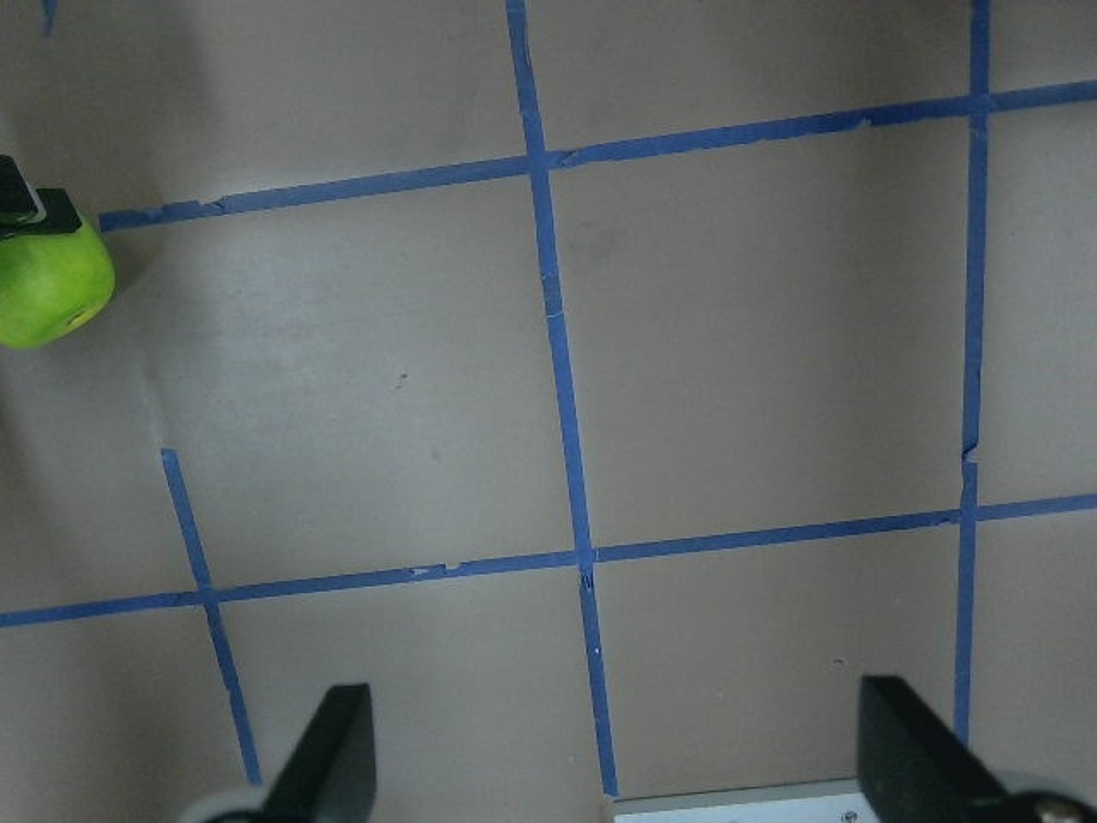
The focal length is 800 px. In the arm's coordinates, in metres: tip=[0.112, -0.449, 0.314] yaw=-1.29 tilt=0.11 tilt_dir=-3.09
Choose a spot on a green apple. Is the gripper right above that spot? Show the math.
Green apple: pixel (55, 275)
Spot straight below the gripper: (586, 391)
Error right in the image ≈ -0.257 m
Error up in the image ≈ 0.078 m
Image right, in the arm's axes = (cos(yaw), sin(yaw)) = (cos(-1.29), sin(-1.29)) = (0.277, -0.961)
Image up, in the arm's axes = (-sin(yaw), cos(yaw)) = (0.961, 0.277)
Move = error right · image right + error up · image up = -0.257 · (0.277, -0.961) + 0.078 · (0.961, 0.277) = (0.004, 0.269) m
New position = tip + move = (0.112, -0.449) + (0.004, 0.269) = (0.116, -0.180) m
Distance to move = √(0.004² + 0.269²) = 0.269 m
Lined up (within 0.02 m)? 0.269 ≥ 0.02, so no
